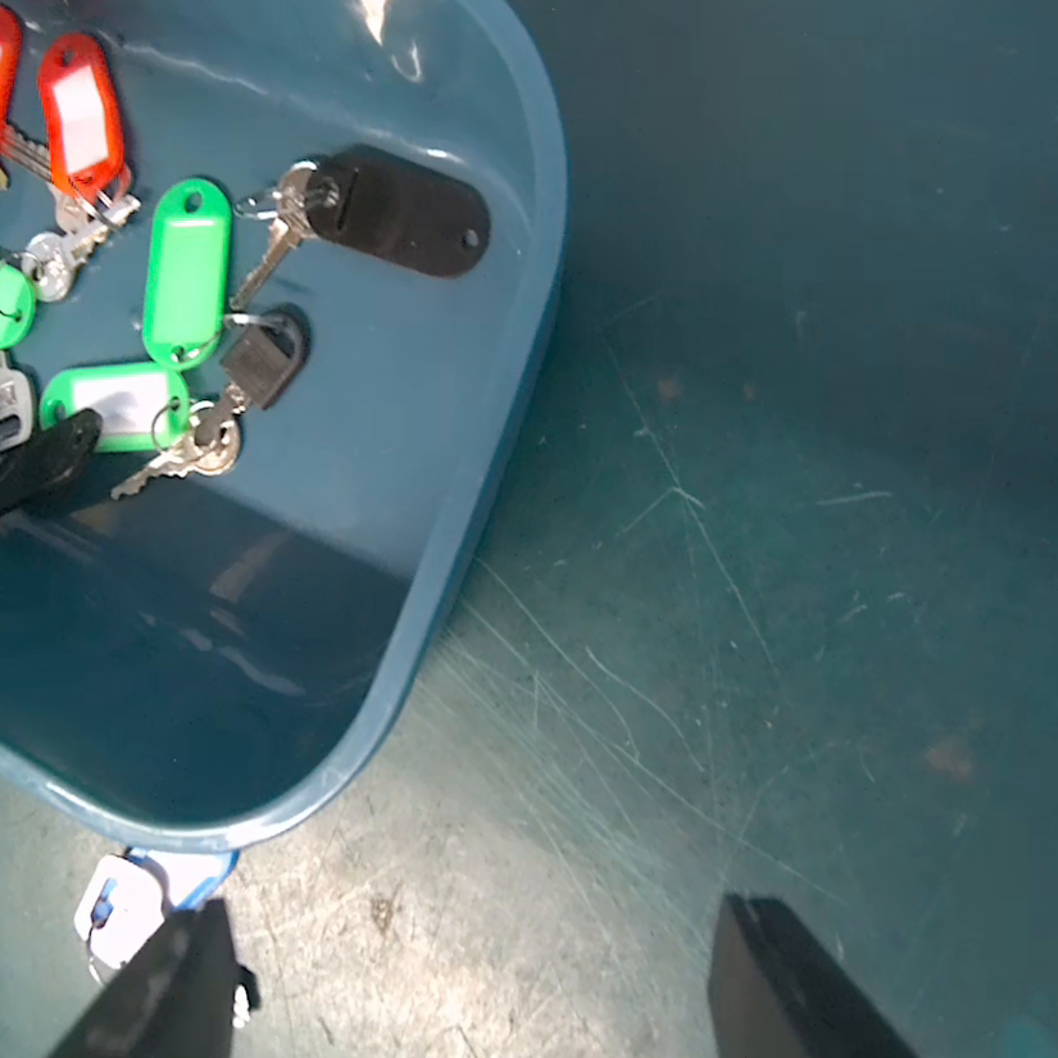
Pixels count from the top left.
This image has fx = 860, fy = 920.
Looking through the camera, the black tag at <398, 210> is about 21.9 cm away.
